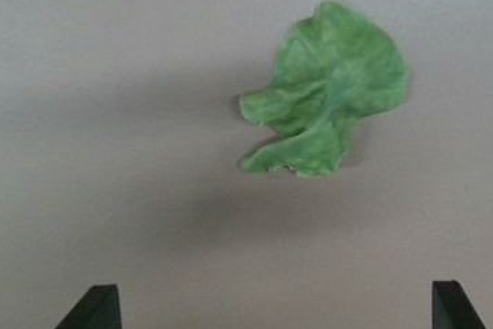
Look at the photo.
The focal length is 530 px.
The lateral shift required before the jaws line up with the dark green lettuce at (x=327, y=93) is 2.3 cm right.
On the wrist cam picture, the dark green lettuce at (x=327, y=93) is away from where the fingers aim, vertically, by 3.9 cm up.
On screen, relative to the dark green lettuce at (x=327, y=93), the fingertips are lower.
